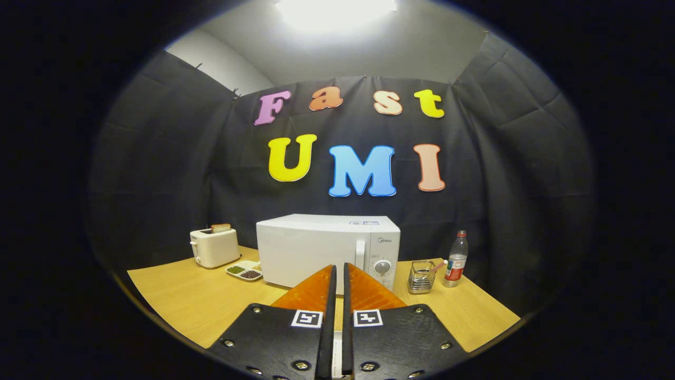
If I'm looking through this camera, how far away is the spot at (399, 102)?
About 0.901 m from the camera.
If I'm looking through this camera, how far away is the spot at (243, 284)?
About 0.417 m from the camera.
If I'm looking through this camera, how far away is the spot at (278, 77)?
About 1.929 m from the camera.
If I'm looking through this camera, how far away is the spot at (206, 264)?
About 0.455 m from the camera.
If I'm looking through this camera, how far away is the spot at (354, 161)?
About 0.872 m from the camera.
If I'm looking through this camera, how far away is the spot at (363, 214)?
About 0.837 m from the camera.
